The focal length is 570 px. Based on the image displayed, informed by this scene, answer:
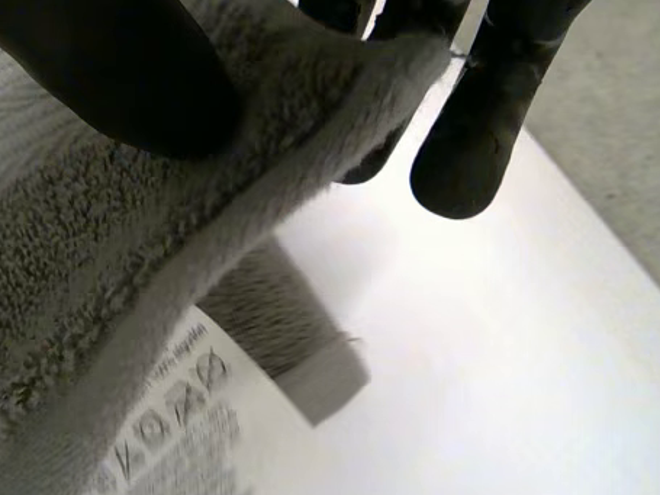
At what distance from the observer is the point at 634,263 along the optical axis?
20.61 inches

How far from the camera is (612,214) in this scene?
1.770ft

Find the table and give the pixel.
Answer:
[540,398]

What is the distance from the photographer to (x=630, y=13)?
48.2 centimetres

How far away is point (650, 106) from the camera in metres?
0.497

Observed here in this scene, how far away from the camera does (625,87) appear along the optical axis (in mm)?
501

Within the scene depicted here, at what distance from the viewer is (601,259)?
1.577 feet

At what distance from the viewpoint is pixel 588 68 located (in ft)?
1.677

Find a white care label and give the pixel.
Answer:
(177, 449)
